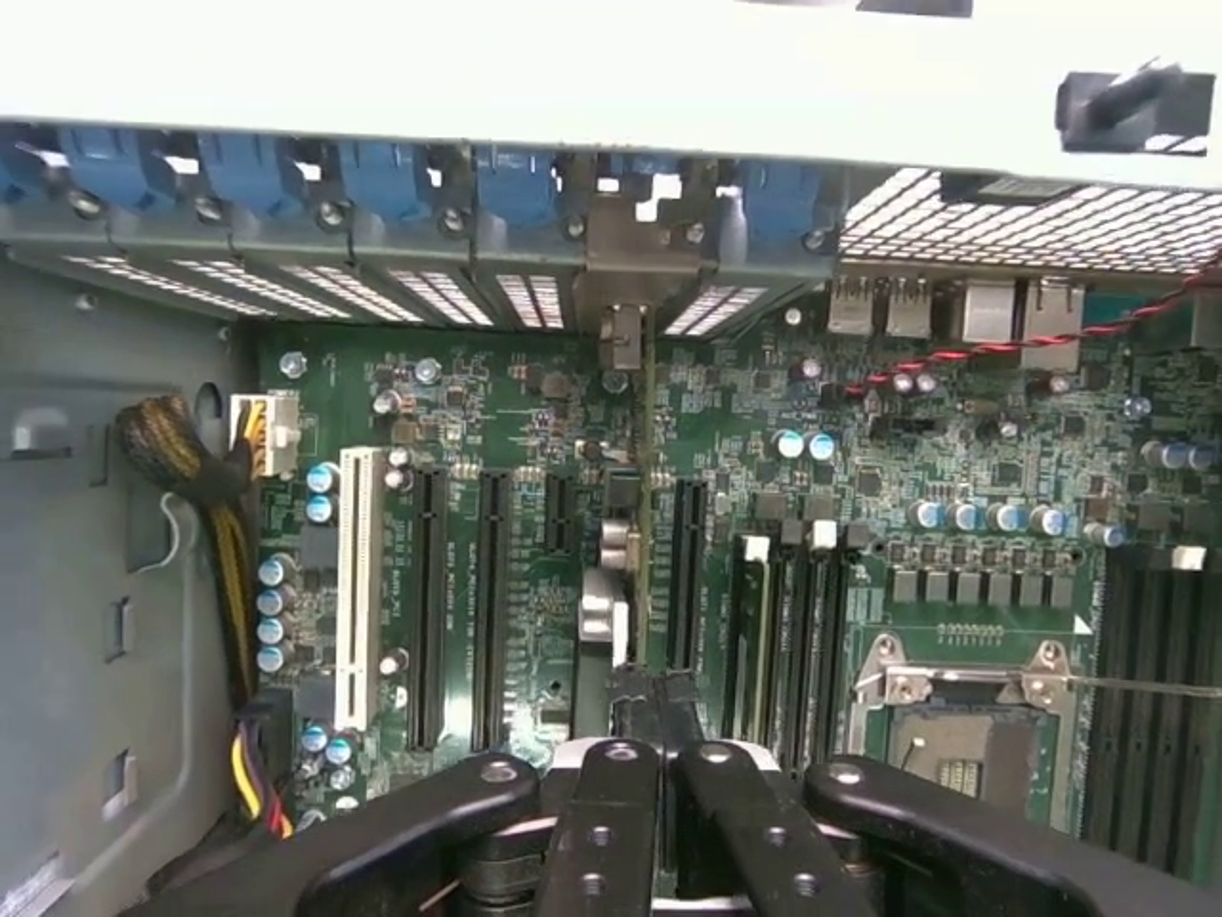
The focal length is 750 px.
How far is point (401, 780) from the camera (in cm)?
24.3
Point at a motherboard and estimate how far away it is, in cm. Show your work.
Location: (875, 568)
Opposite edges: (262, 556), (1113, 578)
Apparent span = √((1113 - 262)² + (578 - 556)²) = 851 px
Real span ≈ 27.5 cm
Depth = focal length · real span / apparent span = 750 · 27.5 / 851 = 24.2 cm
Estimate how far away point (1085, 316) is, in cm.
23.0
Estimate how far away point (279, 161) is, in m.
0.112
